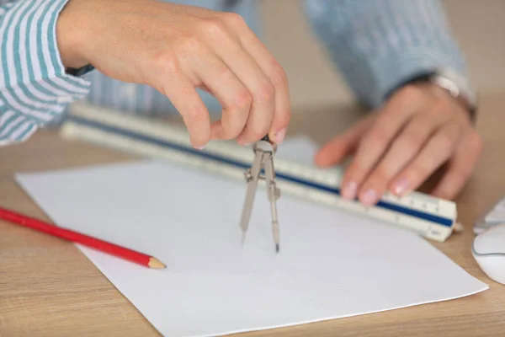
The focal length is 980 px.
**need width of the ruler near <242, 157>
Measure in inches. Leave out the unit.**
1

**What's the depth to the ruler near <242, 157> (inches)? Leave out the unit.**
30

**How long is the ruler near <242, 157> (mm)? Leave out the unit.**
322

